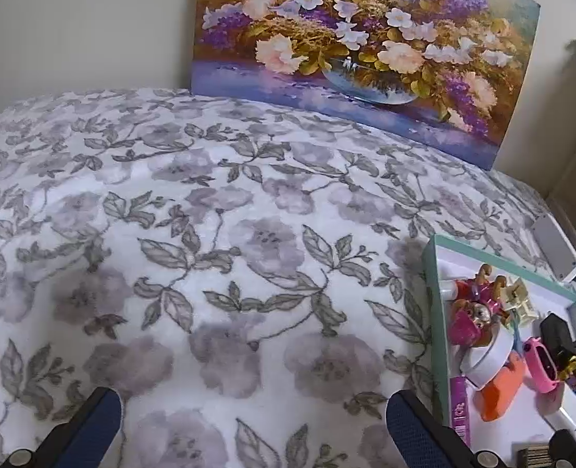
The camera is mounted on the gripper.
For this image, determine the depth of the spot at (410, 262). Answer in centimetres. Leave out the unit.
32.1
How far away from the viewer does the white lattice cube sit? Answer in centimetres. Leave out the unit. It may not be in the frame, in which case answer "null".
null
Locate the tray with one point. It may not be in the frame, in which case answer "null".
(438, 324)
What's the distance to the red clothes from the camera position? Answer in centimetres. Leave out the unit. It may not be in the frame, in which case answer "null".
null
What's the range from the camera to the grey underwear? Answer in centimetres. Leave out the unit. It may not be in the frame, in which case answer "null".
null
